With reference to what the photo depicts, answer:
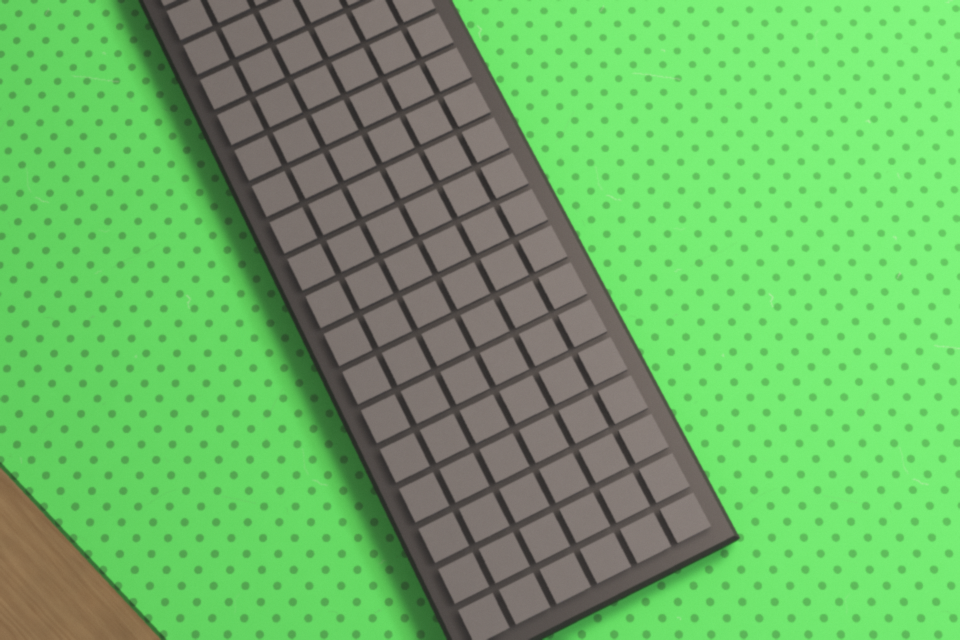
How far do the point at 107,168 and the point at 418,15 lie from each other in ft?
0.521

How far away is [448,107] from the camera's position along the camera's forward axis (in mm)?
773

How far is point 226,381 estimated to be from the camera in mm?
759

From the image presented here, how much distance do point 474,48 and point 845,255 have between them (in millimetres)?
192

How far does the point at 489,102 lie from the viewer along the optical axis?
2.547ft

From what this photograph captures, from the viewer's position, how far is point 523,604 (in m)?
0.716

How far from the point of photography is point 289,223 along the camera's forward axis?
760 mm

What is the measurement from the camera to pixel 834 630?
72.8cm

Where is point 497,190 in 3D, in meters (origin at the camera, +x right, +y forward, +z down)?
(0.008, 0.762, -0.058)

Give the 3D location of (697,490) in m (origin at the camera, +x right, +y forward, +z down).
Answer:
(0.093, 0.730, 0.073)

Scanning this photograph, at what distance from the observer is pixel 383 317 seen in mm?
748

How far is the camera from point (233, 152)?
2.533 feet

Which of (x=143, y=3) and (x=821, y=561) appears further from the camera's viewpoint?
(x=143, y=3)

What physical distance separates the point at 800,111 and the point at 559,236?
0.130 metres

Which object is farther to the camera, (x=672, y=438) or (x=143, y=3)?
(x=143, y=3)

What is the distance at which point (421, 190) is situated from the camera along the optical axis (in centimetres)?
76.5

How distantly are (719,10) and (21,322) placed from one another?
35.1 cm

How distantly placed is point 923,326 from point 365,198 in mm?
254

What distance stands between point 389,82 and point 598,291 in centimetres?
13.5

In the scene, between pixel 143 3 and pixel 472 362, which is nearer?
pixel 472 362

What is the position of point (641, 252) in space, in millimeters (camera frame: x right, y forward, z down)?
(73, 772, -30)
